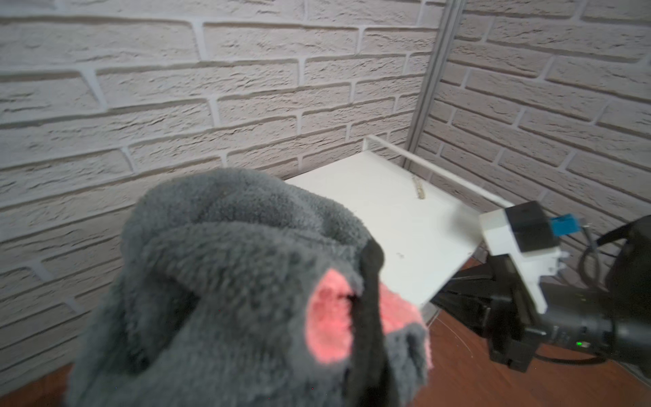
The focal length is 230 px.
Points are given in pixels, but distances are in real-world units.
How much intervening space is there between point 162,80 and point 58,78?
10.6 cm

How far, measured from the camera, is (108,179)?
13.79 inches

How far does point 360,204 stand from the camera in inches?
10.14

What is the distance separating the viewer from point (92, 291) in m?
0.418

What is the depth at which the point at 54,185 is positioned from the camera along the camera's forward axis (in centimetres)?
31.7

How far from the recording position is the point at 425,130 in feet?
2.377

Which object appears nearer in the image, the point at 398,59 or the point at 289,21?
the point at 289,21

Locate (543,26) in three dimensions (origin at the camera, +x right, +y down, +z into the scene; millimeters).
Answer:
(444, -340, 455)

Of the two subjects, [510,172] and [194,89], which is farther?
[510,172]

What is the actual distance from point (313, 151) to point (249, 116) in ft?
0.577

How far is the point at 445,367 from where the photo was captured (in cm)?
45.9

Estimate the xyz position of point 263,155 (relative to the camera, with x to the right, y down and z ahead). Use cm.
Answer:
(-12.3, -10.3, 48.4)

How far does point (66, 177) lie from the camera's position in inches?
12.65

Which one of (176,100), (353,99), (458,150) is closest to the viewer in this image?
(176,100)

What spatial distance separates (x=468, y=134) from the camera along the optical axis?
0.632 meters

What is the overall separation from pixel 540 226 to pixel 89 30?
0.510m

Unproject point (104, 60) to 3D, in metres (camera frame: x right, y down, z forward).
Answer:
(-0.274, -0.174, 0.288)

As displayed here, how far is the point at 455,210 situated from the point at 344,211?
0.709 ft

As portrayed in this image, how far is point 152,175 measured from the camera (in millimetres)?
382

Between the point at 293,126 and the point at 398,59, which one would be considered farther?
the point at 398,59

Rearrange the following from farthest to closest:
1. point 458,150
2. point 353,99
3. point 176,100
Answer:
point 458,150
point 353,99
point 176,100

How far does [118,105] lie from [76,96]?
40 mm

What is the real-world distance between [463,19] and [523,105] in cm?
24.6
